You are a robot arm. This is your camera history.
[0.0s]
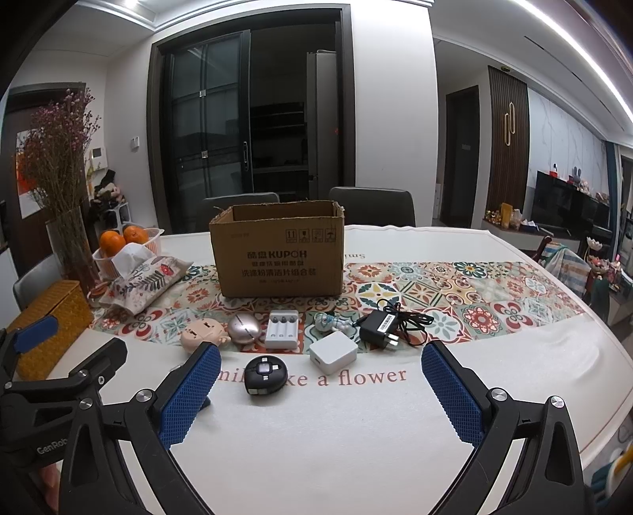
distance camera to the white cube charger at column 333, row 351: 30.0 centimeters
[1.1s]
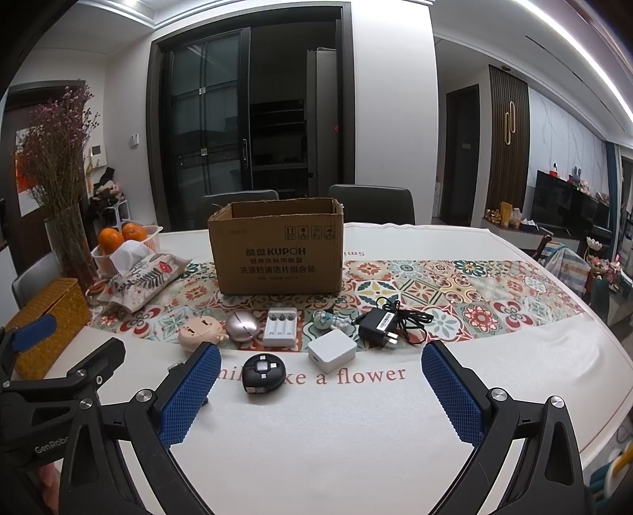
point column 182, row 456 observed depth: 17.4 centimeters
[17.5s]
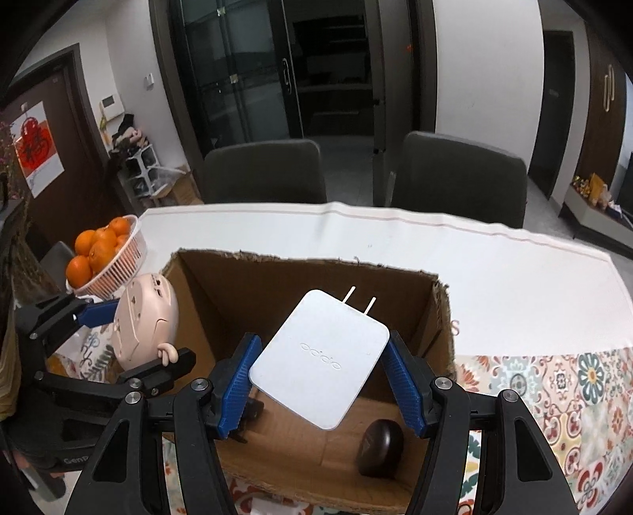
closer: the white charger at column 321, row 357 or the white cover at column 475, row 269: the white charger
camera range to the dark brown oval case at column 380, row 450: 15.2 centimeters
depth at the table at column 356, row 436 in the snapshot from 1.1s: 21.3 centimeters
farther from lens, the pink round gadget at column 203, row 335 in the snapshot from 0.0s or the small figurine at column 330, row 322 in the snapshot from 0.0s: the small figurine
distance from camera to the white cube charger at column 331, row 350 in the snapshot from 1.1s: 29.8 centimeters
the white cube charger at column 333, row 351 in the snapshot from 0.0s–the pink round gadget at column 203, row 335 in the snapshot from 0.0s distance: 18.0 centimeters
